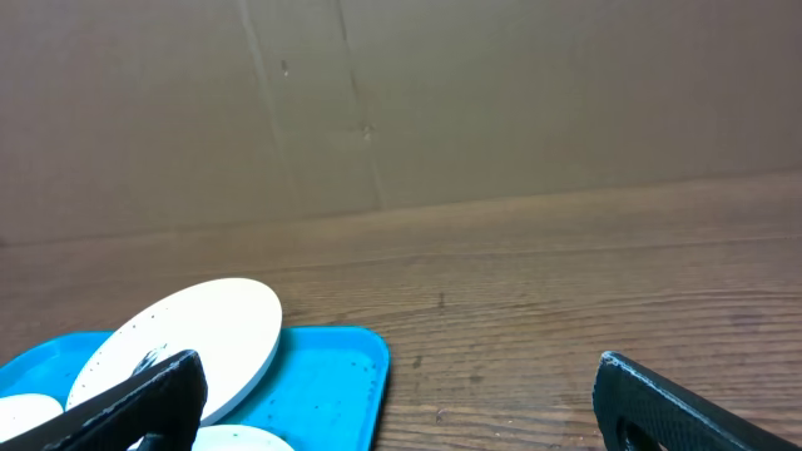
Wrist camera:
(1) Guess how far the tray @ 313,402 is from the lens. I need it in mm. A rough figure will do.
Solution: 321 millimetres from the camera.
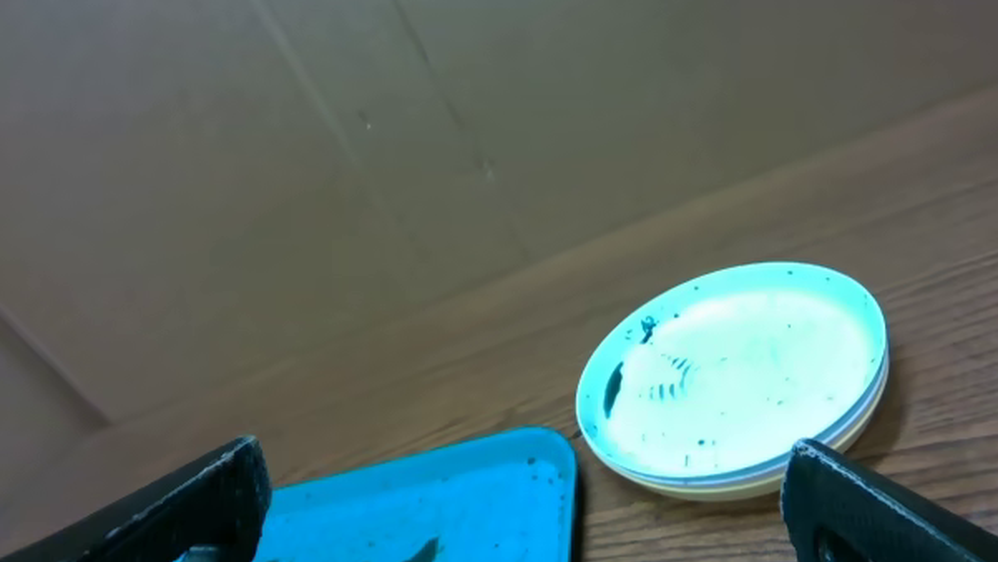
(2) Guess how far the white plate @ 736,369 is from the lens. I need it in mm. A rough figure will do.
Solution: 333 millimetres from the camera.
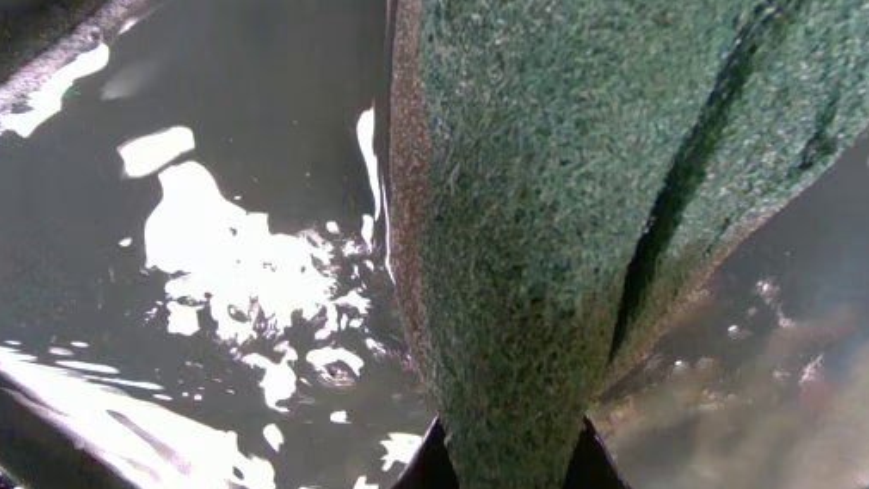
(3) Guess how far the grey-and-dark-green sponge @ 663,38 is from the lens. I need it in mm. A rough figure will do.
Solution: 69 millimetres from the camera.
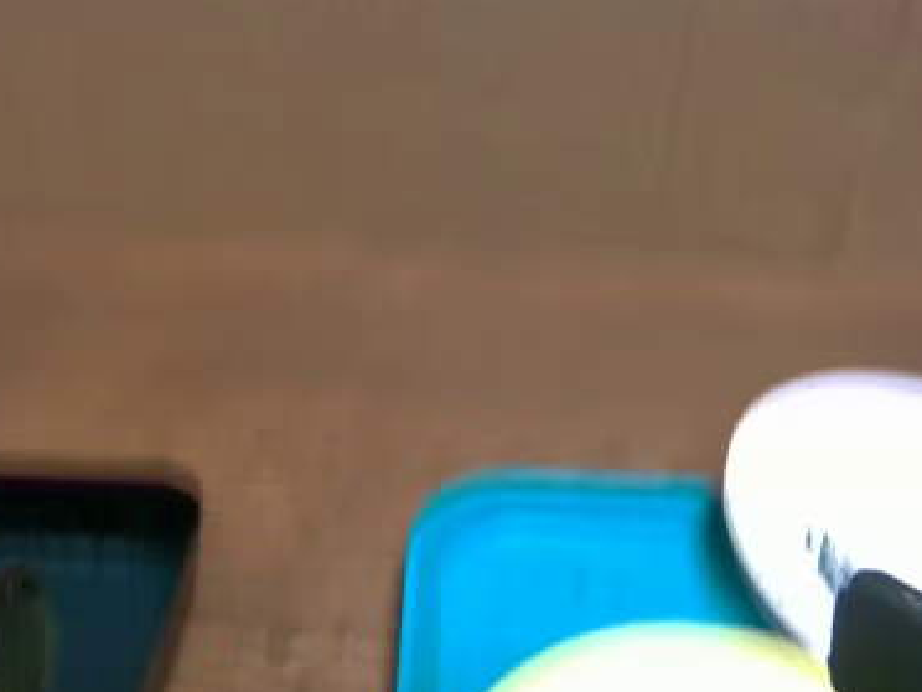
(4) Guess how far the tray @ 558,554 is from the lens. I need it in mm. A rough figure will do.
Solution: 346 millimetres from the camera.
